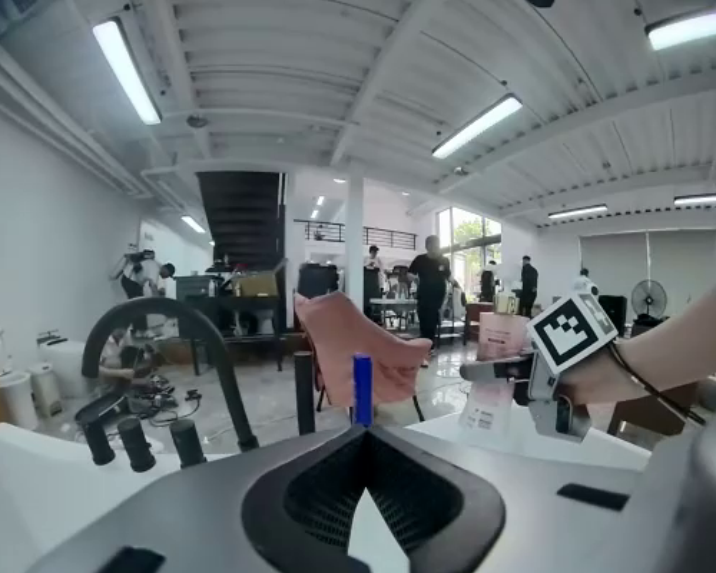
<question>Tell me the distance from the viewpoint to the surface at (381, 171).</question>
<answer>~3.32 m</answer>
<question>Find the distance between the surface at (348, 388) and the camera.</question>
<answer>~1.02 m</answer>
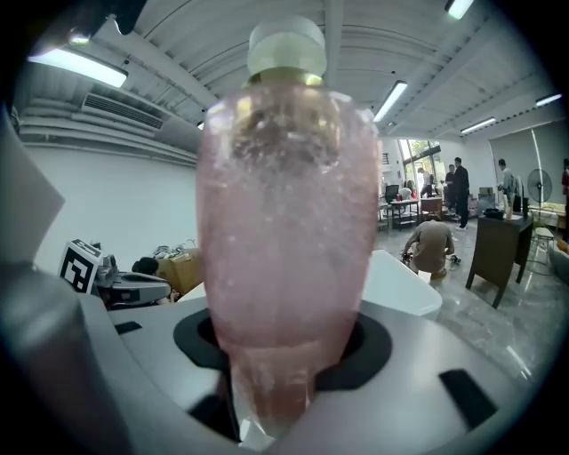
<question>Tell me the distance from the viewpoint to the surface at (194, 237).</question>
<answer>~2.96 m</answer>
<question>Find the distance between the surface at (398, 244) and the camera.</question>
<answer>~2.32 m</answer>
